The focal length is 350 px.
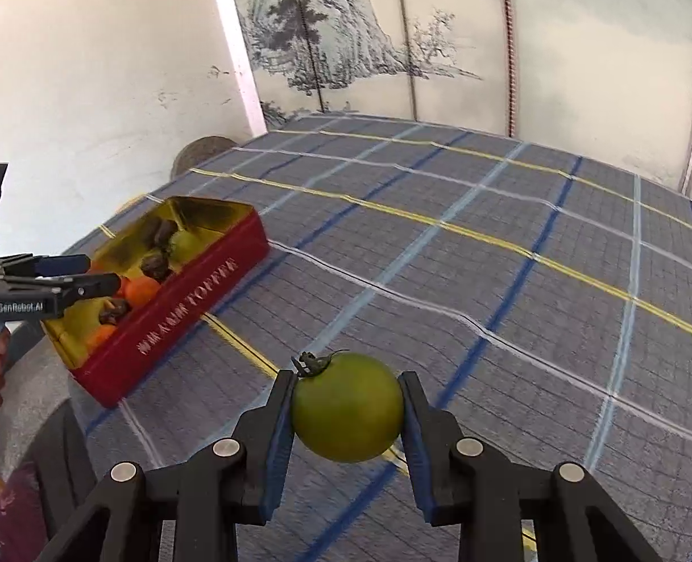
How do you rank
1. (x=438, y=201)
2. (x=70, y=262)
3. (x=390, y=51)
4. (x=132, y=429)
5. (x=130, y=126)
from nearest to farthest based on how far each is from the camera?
(x=132, y=429), (x=70, y=262), (x=438, y=201), (x=390, y=51), (x=130, y=126)

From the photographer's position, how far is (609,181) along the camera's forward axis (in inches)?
15.22

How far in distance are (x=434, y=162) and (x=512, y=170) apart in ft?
0.37

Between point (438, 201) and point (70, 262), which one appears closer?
point (70, 262)

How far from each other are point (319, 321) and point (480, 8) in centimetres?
92.6

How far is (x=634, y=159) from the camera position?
587mm

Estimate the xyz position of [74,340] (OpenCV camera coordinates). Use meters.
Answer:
(-0.305, 0.064, 0.302)

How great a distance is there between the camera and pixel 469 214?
1.170ft

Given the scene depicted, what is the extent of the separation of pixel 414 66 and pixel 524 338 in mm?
1156

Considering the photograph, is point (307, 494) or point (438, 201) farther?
point (438, 201)

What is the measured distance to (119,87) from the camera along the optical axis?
123.2 centimetres

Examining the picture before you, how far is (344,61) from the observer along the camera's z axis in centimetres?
123.3

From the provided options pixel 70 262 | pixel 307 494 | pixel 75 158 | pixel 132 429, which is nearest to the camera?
pixel 307 494

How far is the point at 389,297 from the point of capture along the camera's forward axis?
27.9cm

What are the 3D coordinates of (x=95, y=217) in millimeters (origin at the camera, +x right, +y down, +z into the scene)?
(-1254, -326, 1405)

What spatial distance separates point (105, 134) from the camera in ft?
4.21

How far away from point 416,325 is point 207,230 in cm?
29.4

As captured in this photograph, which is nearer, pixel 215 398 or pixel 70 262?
pixel 215 398

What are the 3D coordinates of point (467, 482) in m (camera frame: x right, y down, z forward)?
(0.028, 0.046, 0.067)

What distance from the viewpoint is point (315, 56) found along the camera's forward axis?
1.30 metres

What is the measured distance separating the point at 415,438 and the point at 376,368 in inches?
1.02

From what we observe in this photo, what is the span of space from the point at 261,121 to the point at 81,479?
6.498 feet

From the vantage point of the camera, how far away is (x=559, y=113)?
2.210 ft
